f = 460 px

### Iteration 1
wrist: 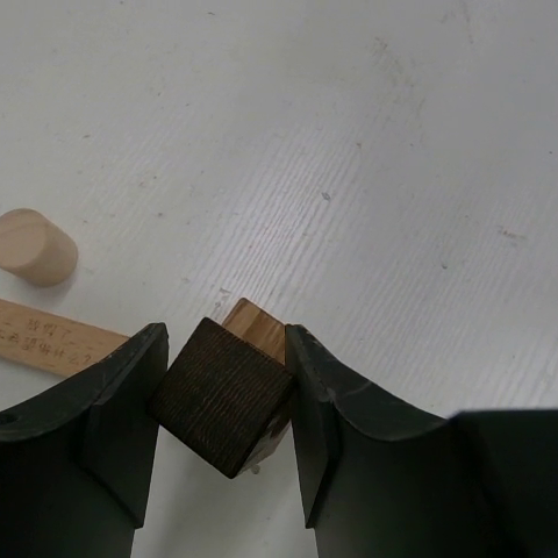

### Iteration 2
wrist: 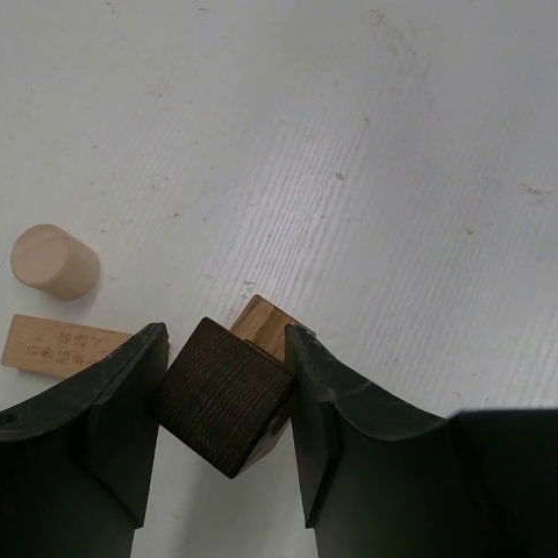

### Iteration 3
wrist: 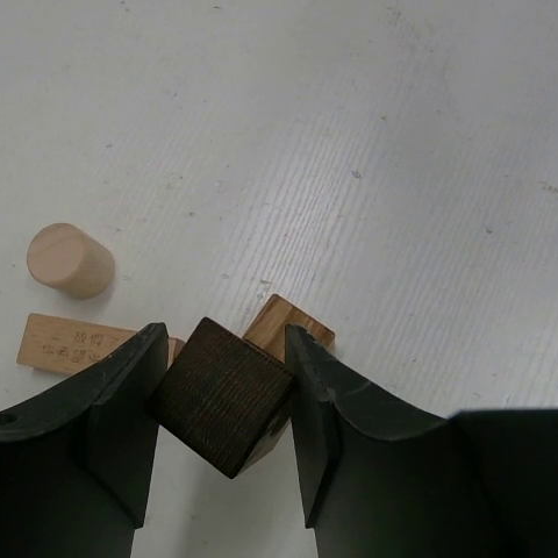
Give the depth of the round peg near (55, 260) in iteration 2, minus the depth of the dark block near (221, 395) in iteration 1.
8.4cm
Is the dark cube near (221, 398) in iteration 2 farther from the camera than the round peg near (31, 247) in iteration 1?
nope
